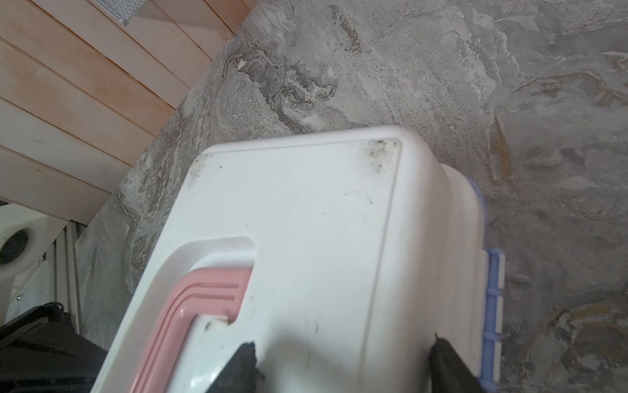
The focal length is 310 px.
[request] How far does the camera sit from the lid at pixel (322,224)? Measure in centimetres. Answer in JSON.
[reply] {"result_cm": 10}
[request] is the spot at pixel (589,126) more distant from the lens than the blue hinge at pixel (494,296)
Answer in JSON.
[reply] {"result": true}
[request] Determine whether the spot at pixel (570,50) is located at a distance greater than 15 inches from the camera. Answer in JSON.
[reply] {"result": false}
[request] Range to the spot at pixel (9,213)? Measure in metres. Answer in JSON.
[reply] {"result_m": 0.18}
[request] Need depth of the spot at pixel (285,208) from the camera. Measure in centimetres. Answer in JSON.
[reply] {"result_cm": 12}
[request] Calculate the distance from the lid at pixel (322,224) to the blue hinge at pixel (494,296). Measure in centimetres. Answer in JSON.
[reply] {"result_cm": 7}
